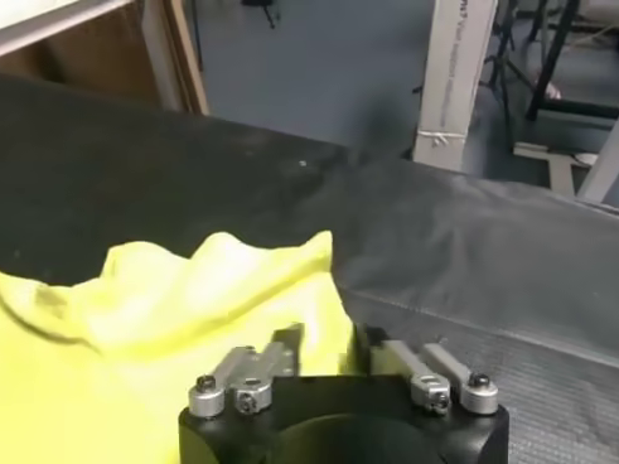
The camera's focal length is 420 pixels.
1. Which has the larger depth value, the T-shirt located at (54, 366) or the surface at (100, 185)?
The surface at (100, 185).
2. When you look at this picture and think about how far things are from the camera, which would you say is nearer, the surface at (296, 163) or the surface at (512, 440)?
The surface at (512, 440).
3. i need the depth for the surface at (300, 43)
Give it in cm.
267.9 cm.
